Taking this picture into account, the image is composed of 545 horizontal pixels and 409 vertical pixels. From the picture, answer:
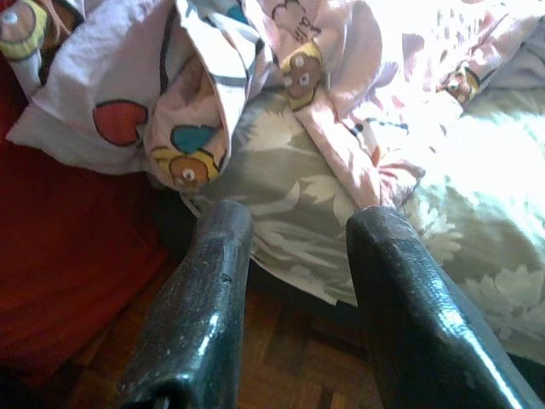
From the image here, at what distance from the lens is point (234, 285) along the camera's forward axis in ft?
0.21

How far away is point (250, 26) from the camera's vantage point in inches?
14.61

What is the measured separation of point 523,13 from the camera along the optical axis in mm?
423

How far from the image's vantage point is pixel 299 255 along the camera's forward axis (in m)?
0.47

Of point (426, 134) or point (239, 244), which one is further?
point (426, 134)

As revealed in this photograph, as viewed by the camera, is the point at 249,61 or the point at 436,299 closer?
the point at 436,299

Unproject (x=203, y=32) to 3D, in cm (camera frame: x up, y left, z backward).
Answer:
(16.3, 6.7, -32.6)

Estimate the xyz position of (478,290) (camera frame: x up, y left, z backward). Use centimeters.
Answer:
(-10.3, -23.8, -39.3)

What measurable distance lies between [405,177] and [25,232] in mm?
450

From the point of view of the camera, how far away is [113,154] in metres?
0.40

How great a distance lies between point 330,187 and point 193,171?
0.498 feet

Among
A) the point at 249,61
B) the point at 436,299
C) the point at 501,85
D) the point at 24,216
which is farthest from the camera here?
the point at 501,85

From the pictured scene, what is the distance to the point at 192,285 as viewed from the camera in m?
0.06

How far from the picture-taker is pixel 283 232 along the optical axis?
44.3 centimetres

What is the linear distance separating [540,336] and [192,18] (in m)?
0.53

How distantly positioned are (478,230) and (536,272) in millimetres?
75

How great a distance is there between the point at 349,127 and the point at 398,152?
0.201 feet

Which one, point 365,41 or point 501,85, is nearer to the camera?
point 365,41

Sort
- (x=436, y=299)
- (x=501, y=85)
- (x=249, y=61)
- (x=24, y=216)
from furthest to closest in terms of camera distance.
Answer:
(x=501, y=85) > (x=24, y=216) > (x=249, y=61) > (x=436, y=299)

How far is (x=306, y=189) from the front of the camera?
38.9 cm

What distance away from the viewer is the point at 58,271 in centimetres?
48.5

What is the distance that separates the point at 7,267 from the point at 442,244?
51.3 centimetres

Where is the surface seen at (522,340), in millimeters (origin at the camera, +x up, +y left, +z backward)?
(-177, -320, -434)
